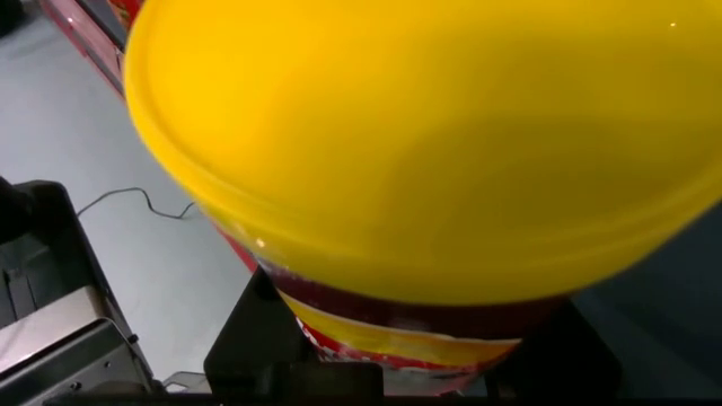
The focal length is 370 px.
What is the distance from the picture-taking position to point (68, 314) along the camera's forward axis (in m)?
0.413

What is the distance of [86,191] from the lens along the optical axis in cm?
149.4

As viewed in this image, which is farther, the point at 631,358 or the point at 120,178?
the point at 120,178

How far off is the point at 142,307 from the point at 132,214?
0.384 metres

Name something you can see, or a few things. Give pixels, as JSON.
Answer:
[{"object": "lid", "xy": [429, 135]}]

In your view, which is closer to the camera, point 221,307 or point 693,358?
point 693,358

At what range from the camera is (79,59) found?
1823 mm

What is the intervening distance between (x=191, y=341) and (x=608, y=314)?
47.75 inches

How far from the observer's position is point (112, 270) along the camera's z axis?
1.325 metres

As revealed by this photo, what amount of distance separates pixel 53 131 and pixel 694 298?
84.28 inches

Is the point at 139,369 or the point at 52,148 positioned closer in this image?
the point at 139,369

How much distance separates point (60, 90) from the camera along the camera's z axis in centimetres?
174.5

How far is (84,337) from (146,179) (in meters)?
1.252

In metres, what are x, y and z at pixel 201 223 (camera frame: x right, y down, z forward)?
(-0.581, 0.077, 1.360)

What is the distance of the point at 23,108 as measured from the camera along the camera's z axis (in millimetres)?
1707

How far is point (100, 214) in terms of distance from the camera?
56.76 inches

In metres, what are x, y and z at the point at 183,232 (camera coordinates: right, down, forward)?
(-0.649, 0.110, 1.361)

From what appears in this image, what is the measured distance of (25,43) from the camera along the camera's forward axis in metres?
1.949
